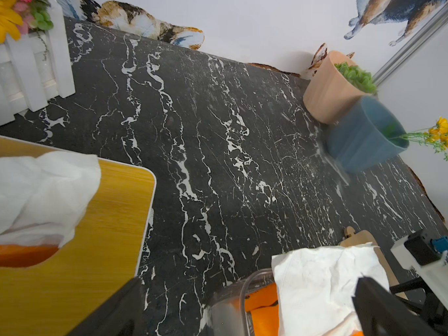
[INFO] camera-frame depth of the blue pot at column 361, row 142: 44.2 centimetres
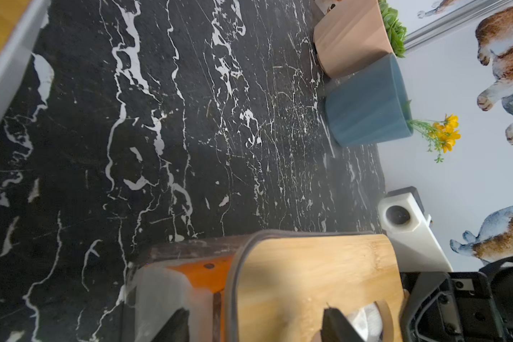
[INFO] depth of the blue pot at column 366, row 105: 39.2 centimetres
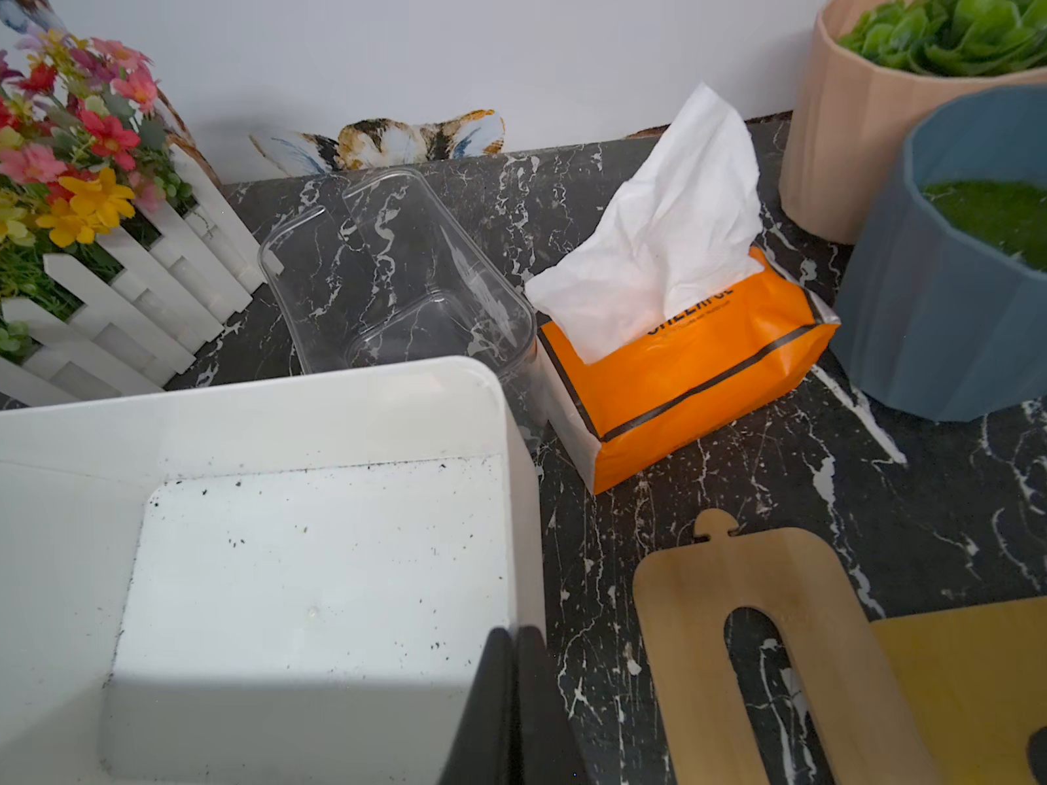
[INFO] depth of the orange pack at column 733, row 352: 24.8 centimetres
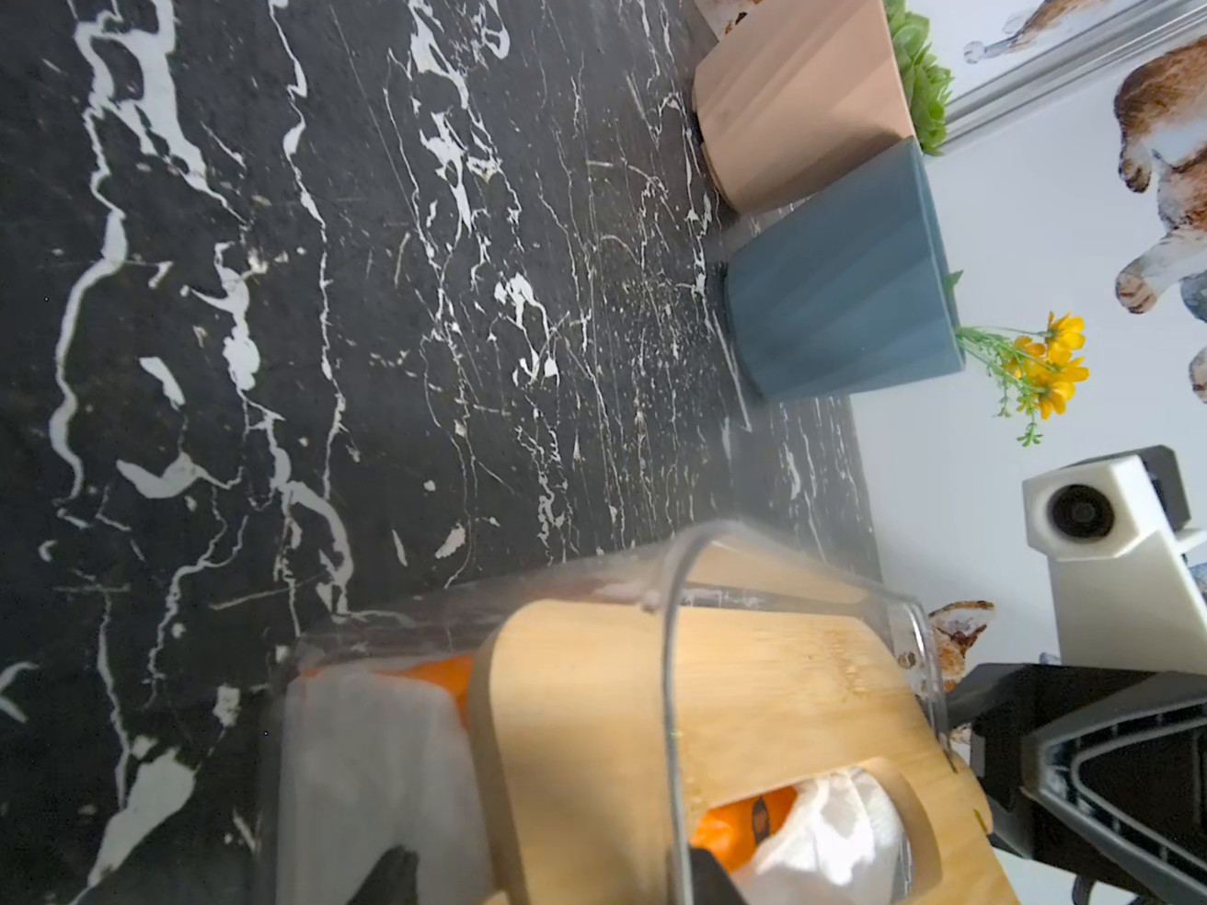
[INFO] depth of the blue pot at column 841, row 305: 36.5 centimetres
